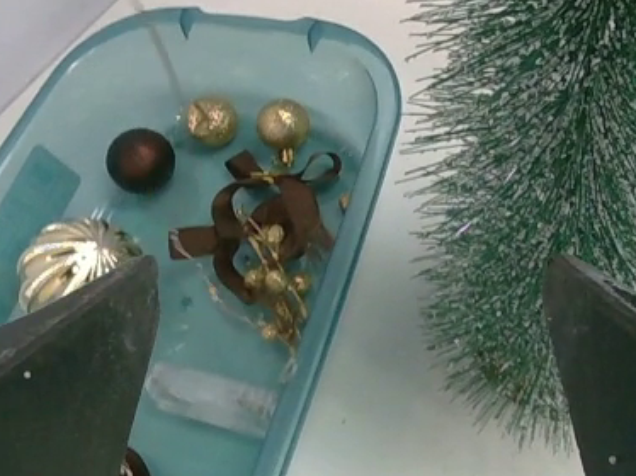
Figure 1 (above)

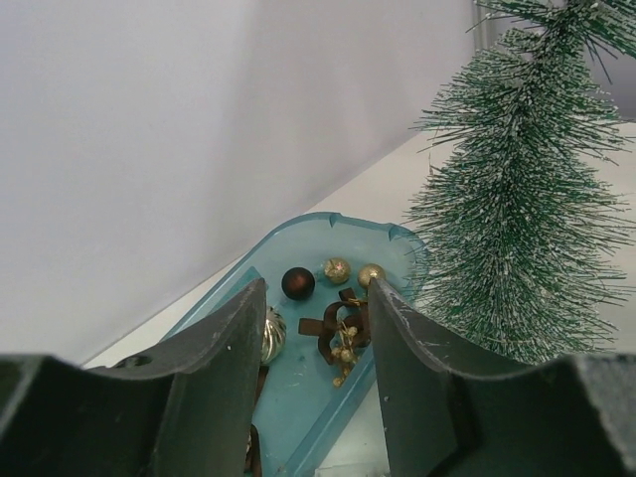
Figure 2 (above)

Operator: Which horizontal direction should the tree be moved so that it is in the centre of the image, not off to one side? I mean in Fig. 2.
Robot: left
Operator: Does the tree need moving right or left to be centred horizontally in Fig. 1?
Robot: left
